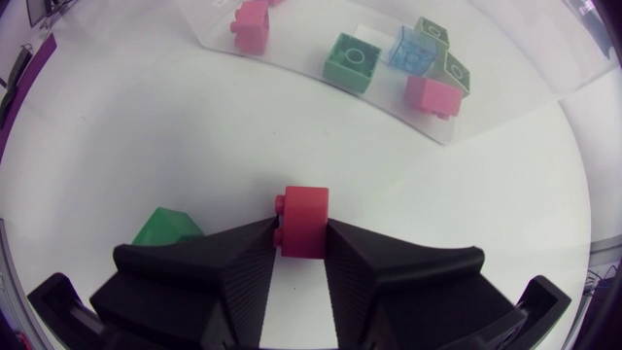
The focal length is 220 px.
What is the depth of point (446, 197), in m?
0.133
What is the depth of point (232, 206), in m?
0.123
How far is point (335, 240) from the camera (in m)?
0.077
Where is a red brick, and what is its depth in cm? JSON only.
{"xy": [303, 223], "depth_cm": 9.5}
